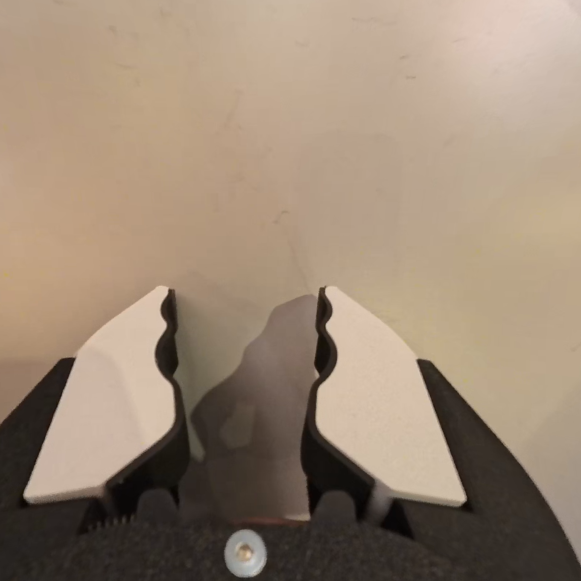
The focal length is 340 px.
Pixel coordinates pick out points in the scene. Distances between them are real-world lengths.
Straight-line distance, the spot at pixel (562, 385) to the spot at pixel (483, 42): 7.0 inches.
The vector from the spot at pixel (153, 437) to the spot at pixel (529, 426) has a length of 6.4 inches.
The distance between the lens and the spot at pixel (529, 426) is 6.2 inches.
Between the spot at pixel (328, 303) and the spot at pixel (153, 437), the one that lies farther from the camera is the spot at pixel (328, 303).
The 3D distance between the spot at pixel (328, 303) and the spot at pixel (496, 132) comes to 5.6 inches.
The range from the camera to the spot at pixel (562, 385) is 6.5 inches.
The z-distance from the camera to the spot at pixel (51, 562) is 1.6 inches.
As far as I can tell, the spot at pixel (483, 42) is 8.1 inches from the camera.
